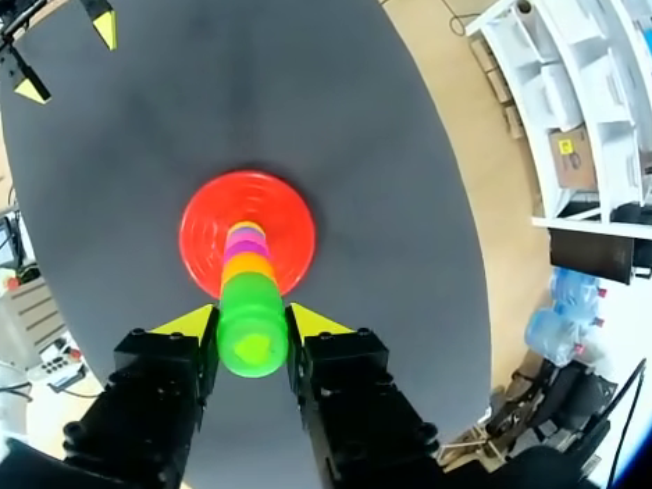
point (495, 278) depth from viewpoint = 55.8 inches
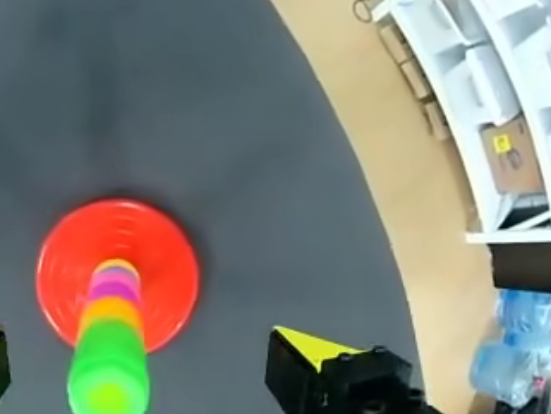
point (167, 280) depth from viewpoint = 13.9 inches
